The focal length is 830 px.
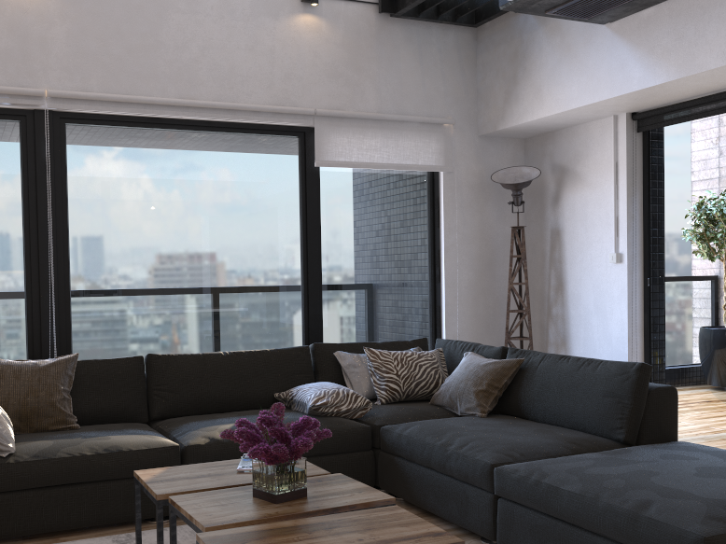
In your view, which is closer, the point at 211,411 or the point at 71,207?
the point at 211,411

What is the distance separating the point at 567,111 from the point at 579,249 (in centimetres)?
96

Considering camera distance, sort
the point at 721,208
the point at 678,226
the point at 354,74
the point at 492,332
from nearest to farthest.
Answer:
the point at 354,74, the point at 492,332, the point at 721,208, the point at 678,226

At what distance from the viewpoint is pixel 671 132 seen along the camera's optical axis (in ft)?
137

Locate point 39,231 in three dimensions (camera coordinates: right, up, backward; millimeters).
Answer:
(-1807, 225, -4569)

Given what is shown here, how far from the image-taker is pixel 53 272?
181 inches

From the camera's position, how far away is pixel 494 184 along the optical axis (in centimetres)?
591

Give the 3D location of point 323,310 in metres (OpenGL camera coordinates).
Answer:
(-0.26, -0.25, -5.40)

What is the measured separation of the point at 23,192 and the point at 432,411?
2557 millimetres

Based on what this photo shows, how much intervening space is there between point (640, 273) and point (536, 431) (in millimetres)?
1887

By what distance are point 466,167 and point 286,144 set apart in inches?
51.6

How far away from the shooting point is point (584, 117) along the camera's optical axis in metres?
5.25

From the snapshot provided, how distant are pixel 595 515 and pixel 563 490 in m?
0.18

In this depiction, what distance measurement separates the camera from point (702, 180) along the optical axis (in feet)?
28.2

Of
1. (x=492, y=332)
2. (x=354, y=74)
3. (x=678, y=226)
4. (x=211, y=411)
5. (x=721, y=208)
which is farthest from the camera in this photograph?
(x=678, y=226)

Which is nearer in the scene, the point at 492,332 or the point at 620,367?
the point at 620,367

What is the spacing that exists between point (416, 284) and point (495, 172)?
36.7 inches

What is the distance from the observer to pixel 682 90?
4550 millimetres

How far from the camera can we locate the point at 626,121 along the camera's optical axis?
16.9ft

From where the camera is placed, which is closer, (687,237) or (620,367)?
(620,367)

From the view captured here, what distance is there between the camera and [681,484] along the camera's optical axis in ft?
8.98

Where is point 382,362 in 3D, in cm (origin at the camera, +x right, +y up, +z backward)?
(11, -50, -459)

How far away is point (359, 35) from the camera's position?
5452 millimetres
